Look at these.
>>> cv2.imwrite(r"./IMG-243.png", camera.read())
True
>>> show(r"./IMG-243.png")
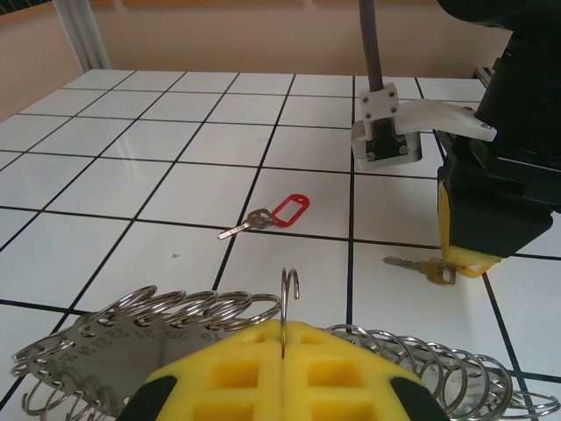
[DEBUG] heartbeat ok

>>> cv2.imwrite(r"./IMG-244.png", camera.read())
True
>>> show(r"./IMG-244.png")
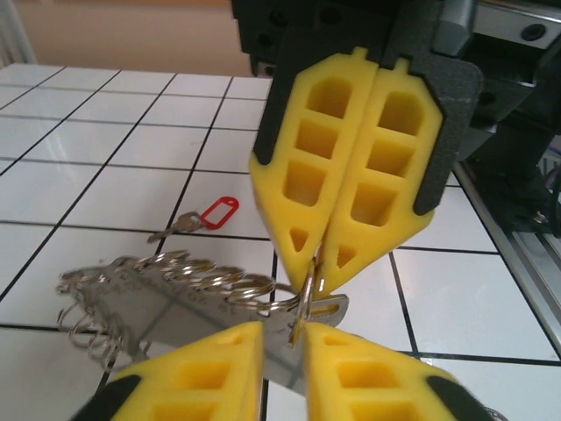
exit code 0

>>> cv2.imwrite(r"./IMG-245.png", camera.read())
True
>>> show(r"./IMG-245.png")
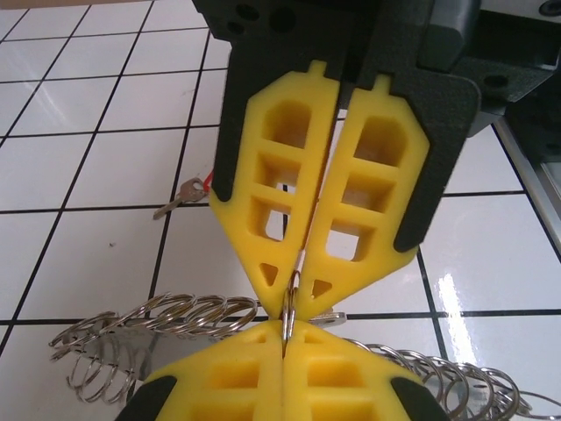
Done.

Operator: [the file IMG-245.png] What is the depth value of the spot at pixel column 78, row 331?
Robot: 23.4 centimetres
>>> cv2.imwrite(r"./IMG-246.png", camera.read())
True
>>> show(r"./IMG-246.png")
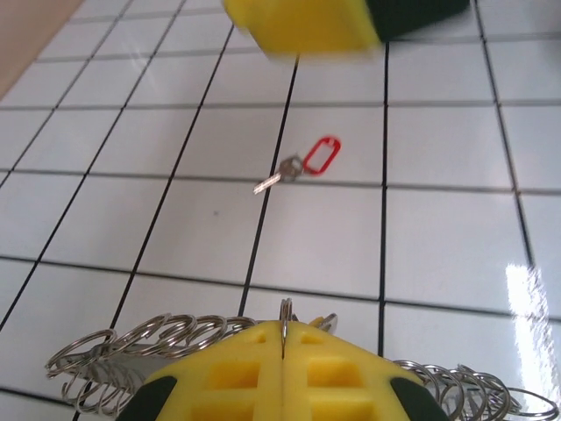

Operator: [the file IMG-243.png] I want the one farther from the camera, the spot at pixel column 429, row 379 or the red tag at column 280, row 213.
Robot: the red tag at column 280, row 213
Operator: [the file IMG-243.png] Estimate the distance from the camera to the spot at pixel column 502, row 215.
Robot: 18.5 centimetres
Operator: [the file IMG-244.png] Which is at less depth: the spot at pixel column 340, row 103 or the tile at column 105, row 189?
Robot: the spot at pixel column 340, row 103
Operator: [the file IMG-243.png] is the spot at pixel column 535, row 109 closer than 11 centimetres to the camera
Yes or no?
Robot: no
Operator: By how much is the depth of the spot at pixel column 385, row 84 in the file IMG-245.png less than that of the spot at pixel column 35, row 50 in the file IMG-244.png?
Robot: 58.1 centimetres
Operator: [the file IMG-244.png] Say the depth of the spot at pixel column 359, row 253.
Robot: 9.4 centimetres
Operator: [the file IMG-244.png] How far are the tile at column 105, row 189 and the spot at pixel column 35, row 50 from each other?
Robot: 50.3 centimetres
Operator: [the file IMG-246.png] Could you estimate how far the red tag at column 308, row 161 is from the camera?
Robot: 32.1 centimetres
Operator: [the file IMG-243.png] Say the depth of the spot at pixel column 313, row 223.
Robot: 31.2 centimetres
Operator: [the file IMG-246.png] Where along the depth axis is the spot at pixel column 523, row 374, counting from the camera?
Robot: 20.7 centimetres
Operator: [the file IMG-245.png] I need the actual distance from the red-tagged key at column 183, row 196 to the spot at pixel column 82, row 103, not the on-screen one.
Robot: 20.0 centimetres
